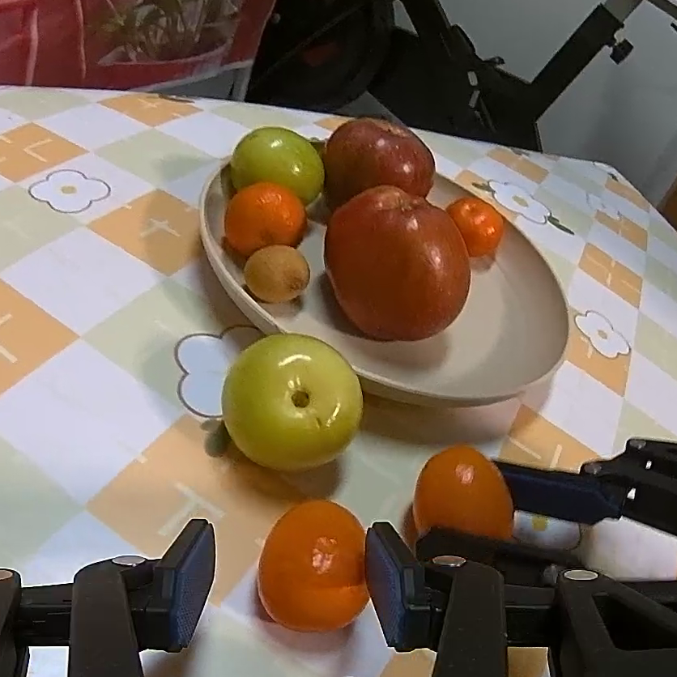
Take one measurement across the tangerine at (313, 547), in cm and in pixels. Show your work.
Physical span ≈ 3.9 cm
Opposite edges: (313, 500), (313, 632)
Apparent span = 632 - 500 = 132 px
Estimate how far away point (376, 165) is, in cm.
28.7
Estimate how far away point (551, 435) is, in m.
0.27
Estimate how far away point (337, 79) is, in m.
1.24
